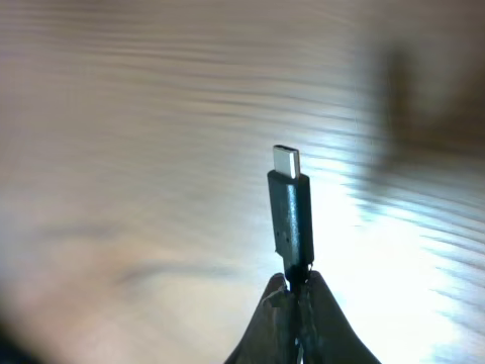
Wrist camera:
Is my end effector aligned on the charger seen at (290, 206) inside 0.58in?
no
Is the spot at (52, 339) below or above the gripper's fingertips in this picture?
below
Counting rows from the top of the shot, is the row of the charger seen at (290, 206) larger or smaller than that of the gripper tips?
smaller
